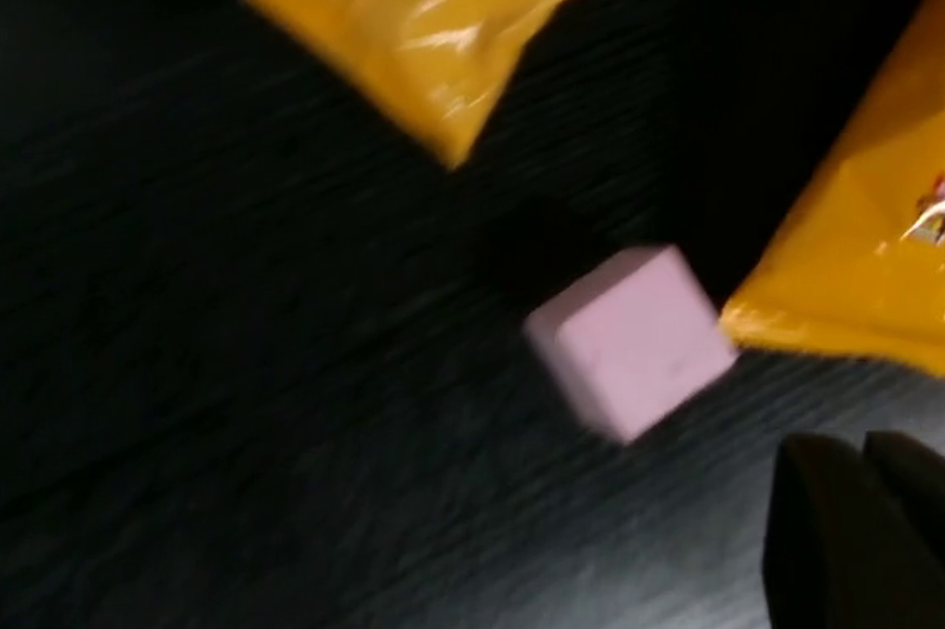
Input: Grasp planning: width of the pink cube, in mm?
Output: approx. 49 mm
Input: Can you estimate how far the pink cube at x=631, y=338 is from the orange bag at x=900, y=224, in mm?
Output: approx. 80 mm
